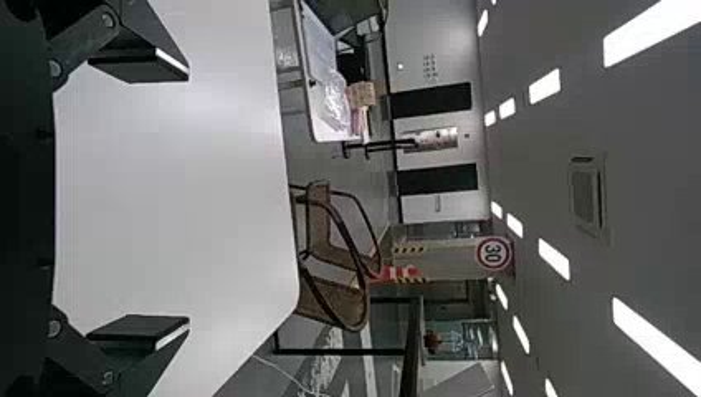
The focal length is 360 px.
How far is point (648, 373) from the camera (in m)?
2.951
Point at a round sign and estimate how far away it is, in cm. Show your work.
Location: (495, 252)
Edges: (476, 253), (513, 253)
Apparent span = 513 − 476 = 37 px
True span ≈ 46.7 cm
Depth = focal length × true span / apparent span = 360 × 46.7 / 37 = 454.4 cm
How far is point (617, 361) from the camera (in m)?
3.466
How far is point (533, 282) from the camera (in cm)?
620.4
